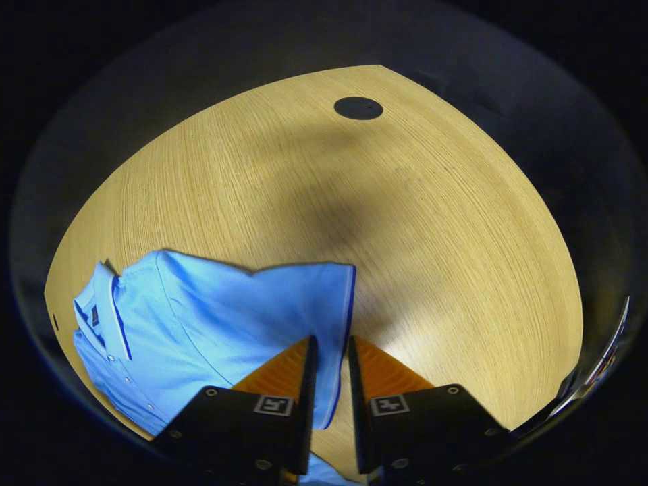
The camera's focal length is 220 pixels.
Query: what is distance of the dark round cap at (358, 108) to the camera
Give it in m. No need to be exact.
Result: 0.18 m.
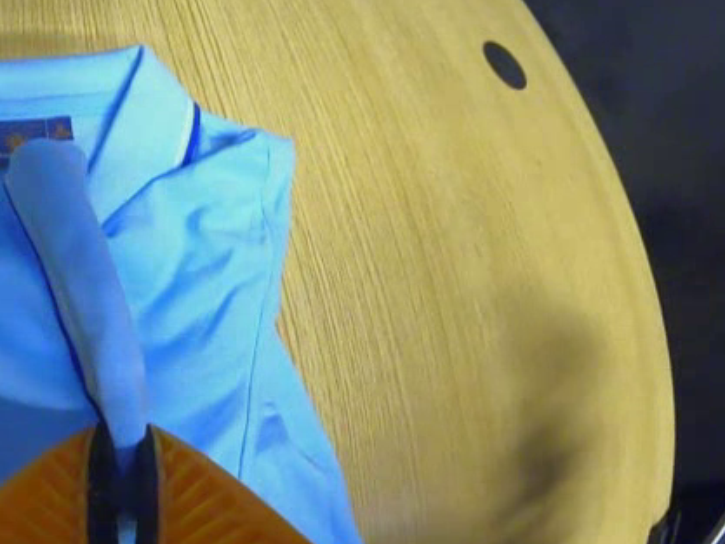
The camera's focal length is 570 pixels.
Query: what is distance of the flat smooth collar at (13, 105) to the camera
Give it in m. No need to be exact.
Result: 0.20 m.
